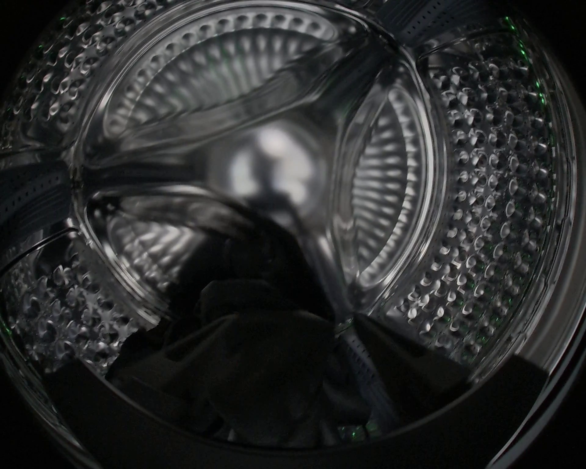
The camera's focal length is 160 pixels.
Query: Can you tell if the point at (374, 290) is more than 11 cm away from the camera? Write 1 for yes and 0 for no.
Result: 1
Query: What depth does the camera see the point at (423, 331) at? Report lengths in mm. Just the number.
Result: 167
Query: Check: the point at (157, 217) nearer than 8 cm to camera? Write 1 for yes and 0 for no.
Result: 0
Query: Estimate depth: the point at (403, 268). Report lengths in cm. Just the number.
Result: 23.4
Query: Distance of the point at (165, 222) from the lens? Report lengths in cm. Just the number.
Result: 12.8
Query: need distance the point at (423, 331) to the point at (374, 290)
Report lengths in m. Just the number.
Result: 0.103
